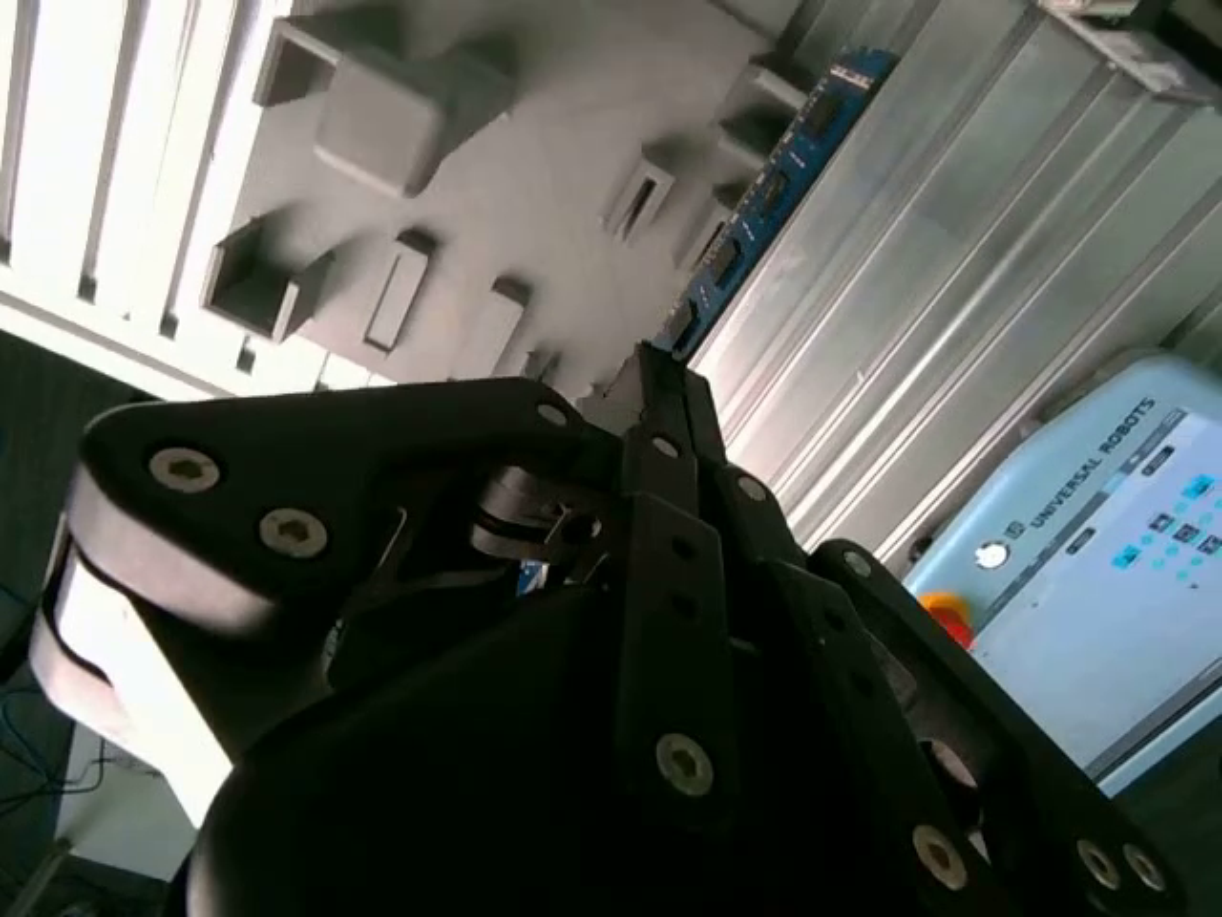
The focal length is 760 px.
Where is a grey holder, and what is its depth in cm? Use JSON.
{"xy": [270, 300], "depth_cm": 34.4}
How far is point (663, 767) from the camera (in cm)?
6.6
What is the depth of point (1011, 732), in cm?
9.9
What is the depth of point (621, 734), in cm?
6.7
